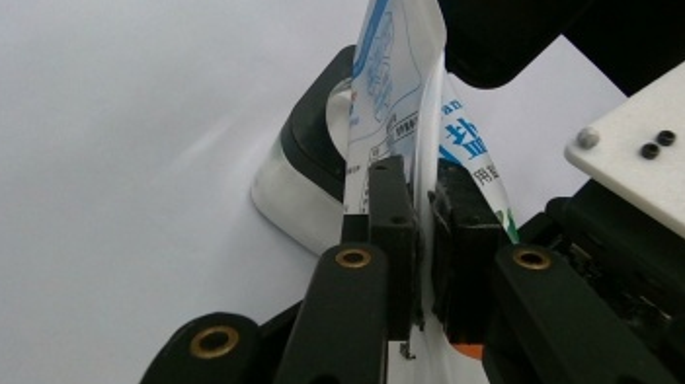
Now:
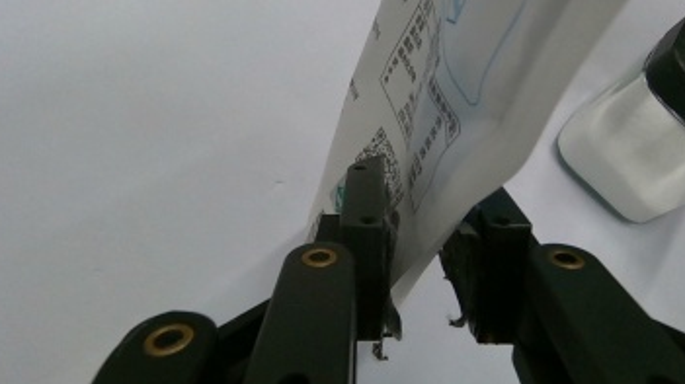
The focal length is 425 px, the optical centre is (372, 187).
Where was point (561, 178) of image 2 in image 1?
[258, 226]
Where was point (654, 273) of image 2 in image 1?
hidden
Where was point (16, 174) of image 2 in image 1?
out of view
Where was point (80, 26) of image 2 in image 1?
out of view
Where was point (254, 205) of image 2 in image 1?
out of view
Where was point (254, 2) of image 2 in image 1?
out of view
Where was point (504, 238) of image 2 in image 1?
on the gripper
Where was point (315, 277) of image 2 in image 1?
on the gripper
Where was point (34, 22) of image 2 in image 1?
out of view
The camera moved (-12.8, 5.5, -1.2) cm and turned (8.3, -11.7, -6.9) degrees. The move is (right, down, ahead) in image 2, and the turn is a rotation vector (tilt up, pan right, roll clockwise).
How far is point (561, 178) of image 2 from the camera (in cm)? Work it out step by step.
Same point in image 1: (258, 226)
Lens distortion: small
With the camera's turn undone = (258, 226) rotated by (-8.3, 11.7, 6.9) degrees = (338, 278)
Disparity in x = 338 - 561 = -223 px
Pixels from centre = 338 - 372 = -34 px
Depth = (focal length · move right - pixels from centre · move ahead) / disparity = (425 · (-12.8) - (-34) · (-1.2)) / (-223) = (-5440 - 40.8) / (-223) = -5480.8 / (-223) = 24.6 cm
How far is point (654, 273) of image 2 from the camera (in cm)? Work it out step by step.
Same point in image 1: hidden, so can't triangulate
Depth by eye ≈ 23.5 cm
